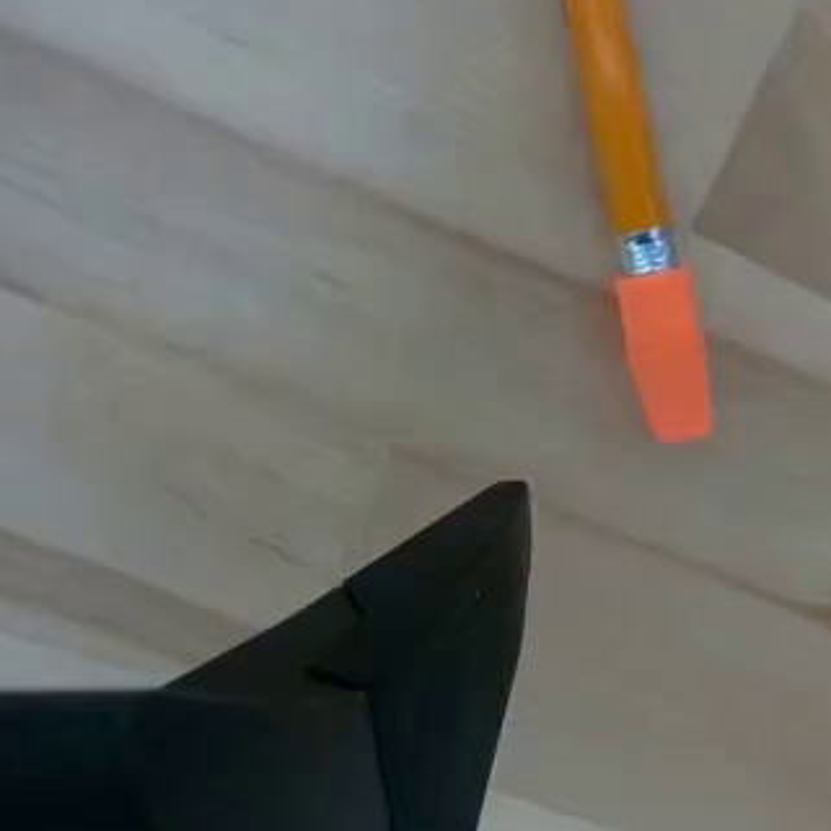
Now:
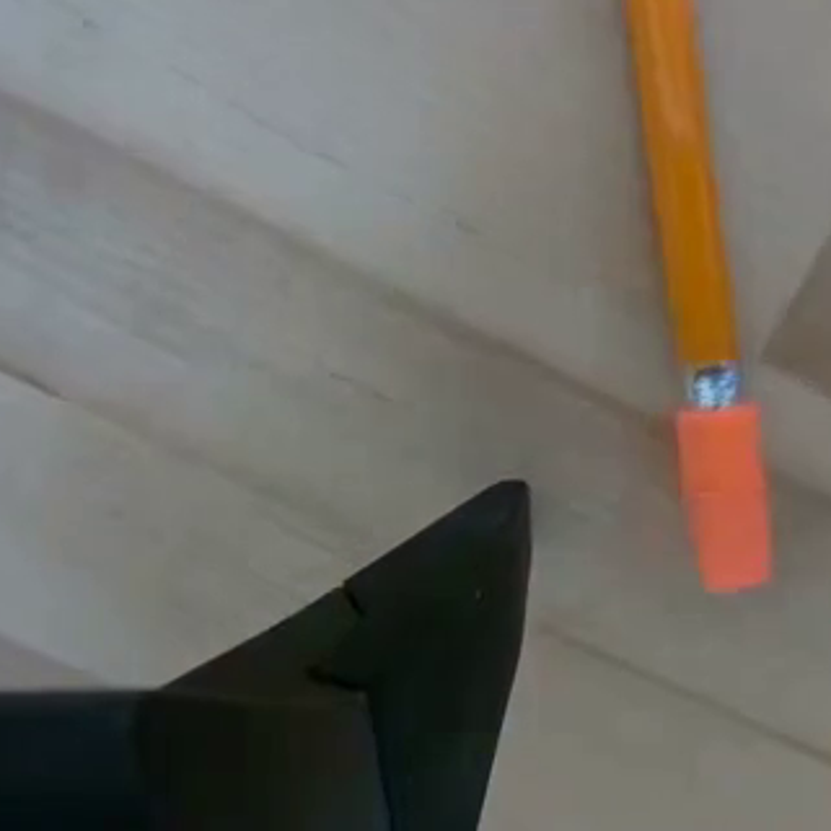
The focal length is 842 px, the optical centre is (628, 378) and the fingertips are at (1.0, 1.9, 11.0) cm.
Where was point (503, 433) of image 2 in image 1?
[456, 311]
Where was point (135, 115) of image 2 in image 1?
[90, 27]
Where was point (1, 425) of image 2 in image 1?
out of view
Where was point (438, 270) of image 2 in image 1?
[380, 160]
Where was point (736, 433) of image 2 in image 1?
[672, 297]
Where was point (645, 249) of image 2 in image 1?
[574, 127]
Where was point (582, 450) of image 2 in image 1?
[527, 319]
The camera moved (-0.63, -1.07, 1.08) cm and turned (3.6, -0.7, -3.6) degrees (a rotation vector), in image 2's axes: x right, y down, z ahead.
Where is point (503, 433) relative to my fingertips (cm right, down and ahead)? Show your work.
Same point in image 1: (456, 311)
Lens distortion: small
Without the rotation = (456, 311) rotated by (-3.6, 0.7, 3.6) degrees = (470, 354)
Shift in y = 354 − 433 = -79 px
Pixels from centre = 354 − 378 = -24 px
Depth = (focal length × move down − pixels from centre × move ahead) ÷ shift = (842 × (-1.07) − (-24) × 1.08) ÷ (-79) = (-900.94 − (-25.92)) ÷ (-79) = -875.02 ÷ (-79) = 11.1 cm
Right of the camera = (x − centre x) × depth ÷ focal length = (503 − 628) × 11.1 ÷ 842 = -1.6 cm
Down from the camera = (y − centre y) × depth ÷ focal length = (433 − 378) × 11.1 ÷ 842 = 0.7 cm
Offset = (right, down, depth) − fingertips = (-1.6, 0.7, 11.1) − (1.0, 1.9, 11.0) = (-2.6, -1.2, 0.1) cm
Would the fingertips close on that exact spot? maybe
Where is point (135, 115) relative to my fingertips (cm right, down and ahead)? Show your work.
Same point in image 1: (90, 27)
Lens distortion: small
Without the rotation = (90, 27) rotated by (-3.6, 0.7, 3.6) degrees = (138, 59)
Shift in y = 59 − 115 = -56 px
Pixels from centre = 59 − 378 = -319 px
Depth = (focal length × move down − pixels from centre × move ahead) ÷ shift = (842 × (-1.07) − (-319) × 1.08) ÷ (-56) = (-900.94 − (-344.52)) ÷ (-56) = -556.42 ÷ (-56) = 9.9 cm
Right of the camera = (x − centre x) × depth ÷ focal length = (135 − 628) × 9.9 ÷ 842 = -5.8 cm
Down from the camera = (y − centre y) × depth ÷ focal length = (115 − 378) × 9.9 ÷ 842 = -3.1 cm
Offset = (right, down, depth) − fingertips = (-5.8, -3.1, 9.9) − (1.0, 1.9, 11.0) = (-6.8, -5.0, -1.1) cm
Would the fingertips close on that exact spot? no
